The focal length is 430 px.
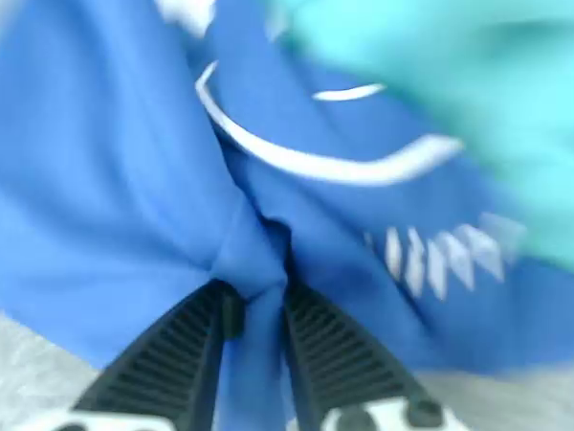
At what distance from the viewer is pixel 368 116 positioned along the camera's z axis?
0.123m

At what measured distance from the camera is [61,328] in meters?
0.147

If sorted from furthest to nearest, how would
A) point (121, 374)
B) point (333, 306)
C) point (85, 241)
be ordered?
point (85, 241)
point (333, 306)
point (121, 374)

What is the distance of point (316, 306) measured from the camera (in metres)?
0.116

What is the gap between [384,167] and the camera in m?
0.126

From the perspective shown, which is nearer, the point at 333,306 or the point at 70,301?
the point at 333,306

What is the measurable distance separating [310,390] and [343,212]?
0.188ft

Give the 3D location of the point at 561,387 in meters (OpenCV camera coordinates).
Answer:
(0.122, 0.076, 0.194)

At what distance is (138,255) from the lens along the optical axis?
0.449 feet

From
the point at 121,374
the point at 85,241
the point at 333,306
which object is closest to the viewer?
the point at 121,374

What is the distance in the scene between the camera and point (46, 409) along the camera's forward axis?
0.174 meters

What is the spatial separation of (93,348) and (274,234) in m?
0.074

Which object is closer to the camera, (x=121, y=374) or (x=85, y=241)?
(x=121, y=374)

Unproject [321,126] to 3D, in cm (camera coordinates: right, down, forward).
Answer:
(1.0, -2.5, 12.4)

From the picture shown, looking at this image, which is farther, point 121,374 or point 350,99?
point 350,99

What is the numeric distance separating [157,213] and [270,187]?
0.120ft

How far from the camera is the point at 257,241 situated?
0.425ft

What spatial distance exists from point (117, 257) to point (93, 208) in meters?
0.017

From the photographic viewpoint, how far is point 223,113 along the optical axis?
0.128 m

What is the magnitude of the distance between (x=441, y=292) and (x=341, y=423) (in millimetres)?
75

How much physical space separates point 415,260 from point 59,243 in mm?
112

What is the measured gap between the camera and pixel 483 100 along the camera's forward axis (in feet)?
0.396

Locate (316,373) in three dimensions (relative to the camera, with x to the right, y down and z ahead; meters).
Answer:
(0.006, 0.033, 0.092)
